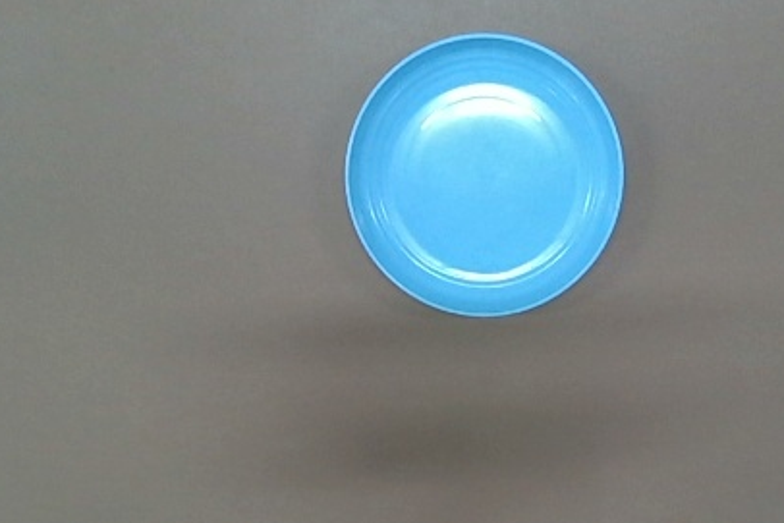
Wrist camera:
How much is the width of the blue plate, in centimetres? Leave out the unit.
19.6
